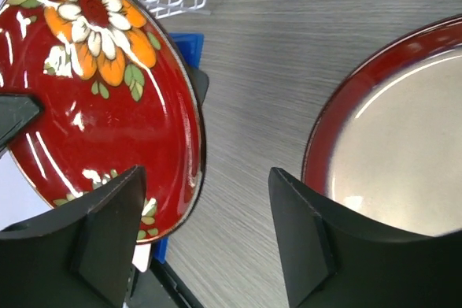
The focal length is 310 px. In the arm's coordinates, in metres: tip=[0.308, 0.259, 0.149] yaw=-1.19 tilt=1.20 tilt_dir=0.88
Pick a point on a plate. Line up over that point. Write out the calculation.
Plate: pixel (93, 83)
Going straight down, the gripper lands at: (205, 174)
Offset right in the image ≈ -0.060 m
Offset up in the image ≈ 0.051 m
Image right, in the arm's axes = (cos(yaw), sin(yaw)) = (cos(-1.19), sin(-1.19)) = (0.372, -0.928)
Image up, in the arm's axes = (-sin(yaw), cos(yaw)) = (0.928, 0.372)
Move = offset right × image right + offset up × image up = -0.060 × (0.372, -0.928) + 0.051 × (0.928, 0.372) = (0.025, 0.075) m
New position = tip + move = (0.308, 0.259) + (0.025, 0.075) = (0.333, 0.334) m
Distance to move = √(0.025² + 0.075²) = 0.079 m
Lined up to begin with (within 0.02 m)? 0.079 ≥ 0.02, so no
